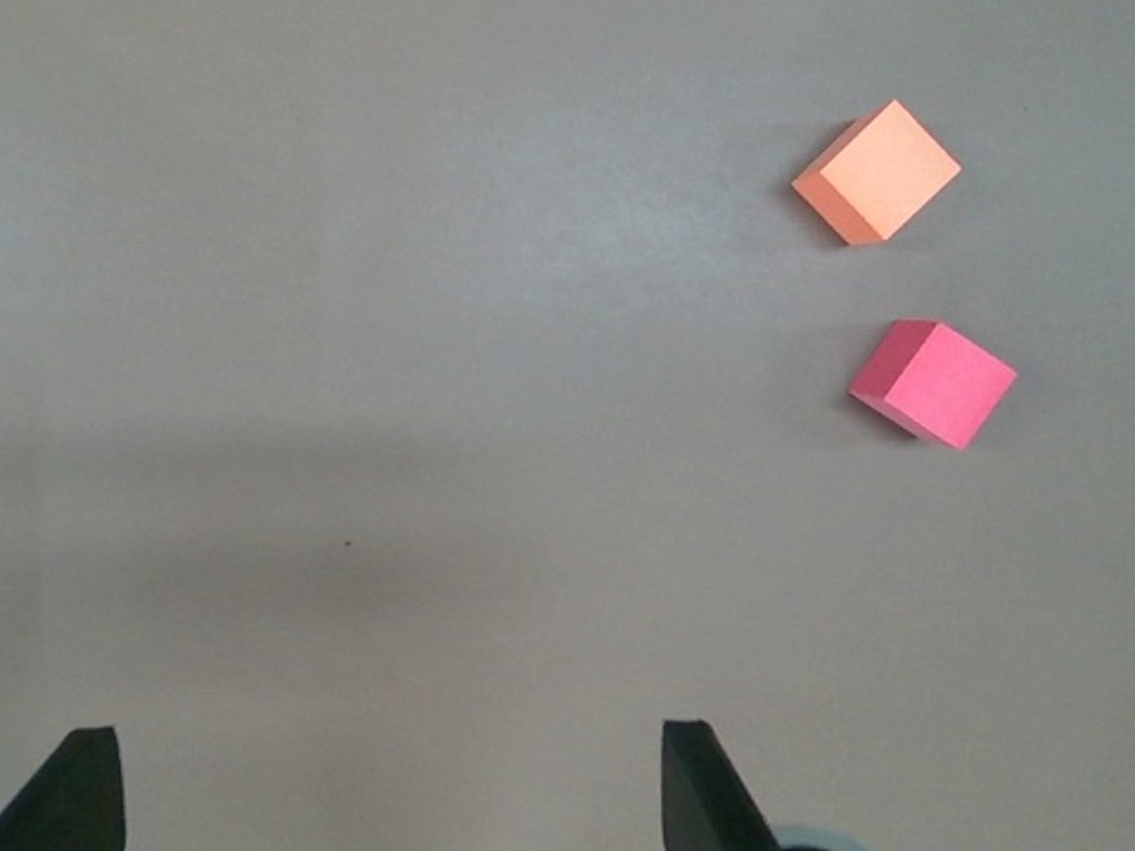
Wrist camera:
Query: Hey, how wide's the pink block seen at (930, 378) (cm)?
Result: 7.6 centimeters
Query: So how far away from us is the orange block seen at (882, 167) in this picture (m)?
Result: 0.556 meters
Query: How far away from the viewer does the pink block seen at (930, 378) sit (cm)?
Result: 57.2 centimeters
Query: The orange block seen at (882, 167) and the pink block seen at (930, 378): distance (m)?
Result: 0.134 meters
